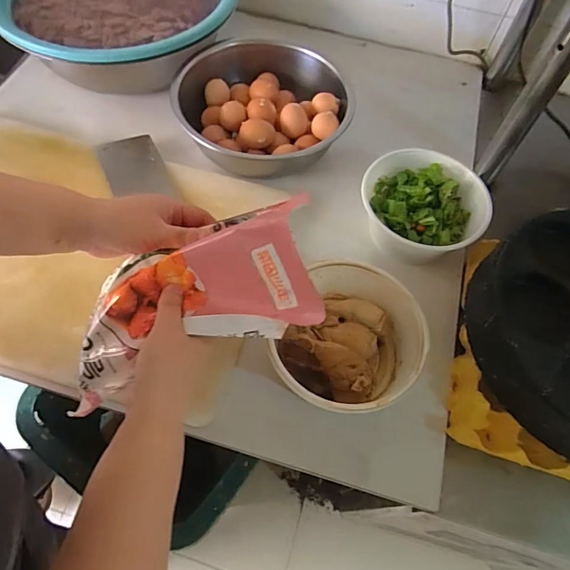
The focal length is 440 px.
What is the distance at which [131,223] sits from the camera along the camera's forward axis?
0.40 meters

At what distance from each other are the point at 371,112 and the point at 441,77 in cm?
15.4

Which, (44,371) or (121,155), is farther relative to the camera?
(121,155)

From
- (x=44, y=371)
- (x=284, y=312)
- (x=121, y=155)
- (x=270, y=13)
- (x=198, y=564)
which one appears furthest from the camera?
(x=198, y=564)

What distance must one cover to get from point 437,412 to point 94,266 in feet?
1.47

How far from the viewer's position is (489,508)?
467 millimetres

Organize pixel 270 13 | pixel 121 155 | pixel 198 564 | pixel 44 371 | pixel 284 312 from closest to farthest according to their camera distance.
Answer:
1. pixel 284 312
2. pixel 44 371
3. pixel 121 155
4. pixel 270 13
5. pixel 198 564

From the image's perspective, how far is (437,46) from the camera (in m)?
0.74

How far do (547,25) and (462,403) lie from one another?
619mm

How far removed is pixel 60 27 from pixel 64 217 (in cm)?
43.3

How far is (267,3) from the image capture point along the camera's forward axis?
77.1 centimetres

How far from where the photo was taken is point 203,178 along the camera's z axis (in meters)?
0.63

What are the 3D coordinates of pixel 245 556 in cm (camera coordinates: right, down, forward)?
(-9.6, 66.5, 106.6)

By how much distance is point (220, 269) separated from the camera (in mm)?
370

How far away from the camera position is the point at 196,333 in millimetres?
367

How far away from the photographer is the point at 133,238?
400mm

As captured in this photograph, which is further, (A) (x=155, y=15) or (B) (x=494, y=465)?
(A) (x=155, y=15)

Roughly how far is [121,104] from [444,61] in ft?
1.80

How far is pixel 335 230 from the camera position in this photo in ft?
2.01

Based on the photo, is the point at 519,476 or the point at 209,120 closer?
the point at 519,476

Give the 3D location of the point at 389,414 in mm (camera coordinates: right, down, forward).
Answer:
(122, 152, 509)

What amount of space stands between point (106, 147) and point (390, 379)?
19.79 inches

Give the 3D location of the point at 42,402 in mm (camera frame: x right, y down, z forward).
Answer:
(-407, 197, 732)
